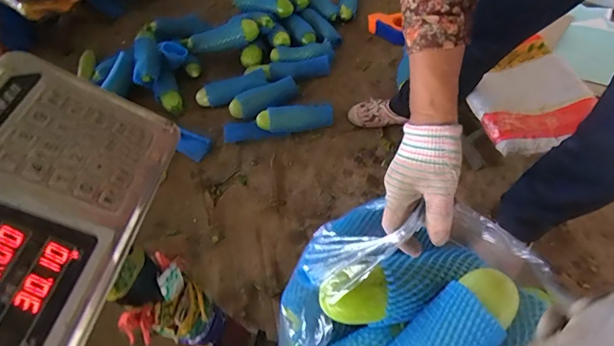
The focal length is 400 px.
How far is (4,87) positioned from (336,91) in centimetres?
83.3

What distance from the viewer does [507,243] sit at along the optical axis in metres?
0.495

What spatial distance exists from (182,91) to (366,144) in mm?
506

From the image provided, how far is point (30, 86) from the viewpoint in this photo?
330 mm

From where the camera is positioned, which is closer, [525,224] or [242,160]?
[525,224]

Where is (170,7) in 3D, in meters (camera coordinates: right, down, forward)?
(-0.413, -0.504, 1.184)

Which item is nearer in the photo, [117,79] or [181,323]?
[181,323]

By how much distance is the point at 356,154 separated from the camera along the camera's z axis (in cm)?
99.9

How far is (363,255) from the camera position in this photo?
0.432 m

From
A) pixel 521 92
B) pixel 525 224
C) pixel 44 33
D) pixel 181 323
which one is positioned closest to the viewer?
pixel 181 323

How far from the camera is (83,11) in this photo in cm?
97.1

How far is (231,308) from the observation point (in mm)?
825

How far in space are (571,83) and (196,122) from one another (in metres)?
0.871

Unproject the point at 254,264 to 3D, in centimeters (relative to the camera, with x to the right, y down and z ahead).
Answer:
(-11.3, 19.8, 87.7)

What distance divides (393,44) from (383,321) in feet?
2.953

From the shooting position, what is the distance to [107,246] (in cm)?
33.0

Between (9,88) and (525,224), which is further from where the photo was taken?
(525,224)

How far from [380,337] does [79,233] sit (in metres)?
0.334

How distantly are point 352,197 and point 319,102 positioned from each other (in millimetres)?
282

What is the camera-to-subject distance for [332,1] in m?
1.209

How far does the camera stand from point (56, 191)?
0.323 meters

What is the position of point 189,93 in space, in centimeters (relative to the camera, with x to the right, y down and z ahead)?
(-31.5, -21.7, 106.5)

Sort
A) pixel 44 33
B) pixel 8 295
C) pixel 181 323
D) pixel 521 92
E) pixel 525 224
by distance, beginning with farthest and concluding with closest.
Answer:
1. pixel 44 33
2. pixel 521 92
3. pixel 525 224
4. pixel 181 323
5. pixel 8 295
